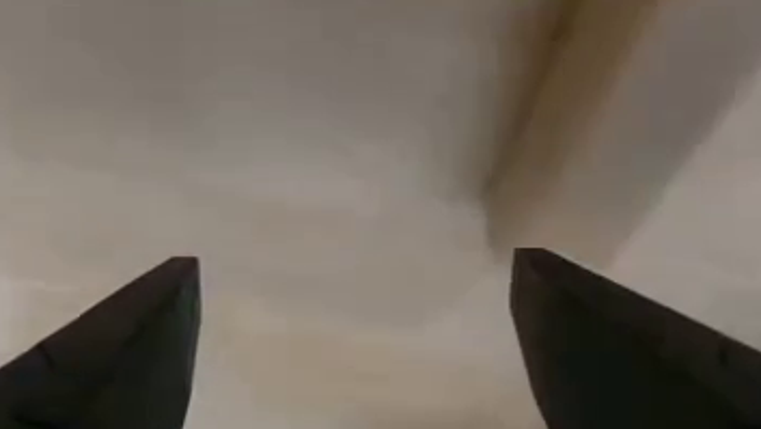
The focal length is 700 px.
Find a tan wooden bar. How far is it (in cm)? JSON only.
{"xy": [654, 46], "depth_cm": 9.6}
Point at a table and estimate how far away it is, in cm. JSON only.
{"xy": [31, 46], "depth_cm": 10.8}
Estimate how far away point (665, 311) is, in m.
0.08
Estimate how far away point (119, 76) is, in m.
0.11
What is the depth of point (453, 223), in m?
0.15
